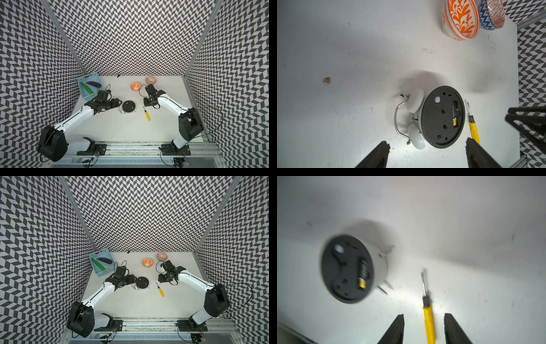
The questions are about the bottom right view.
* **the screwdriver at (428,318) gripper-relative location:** right by 1.5 centimeters, then down by 8.5 centimeters, then forward by 5.9 centimeters
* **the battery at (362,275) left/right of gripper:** left
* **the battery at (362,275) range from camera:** 16.5 centimeters
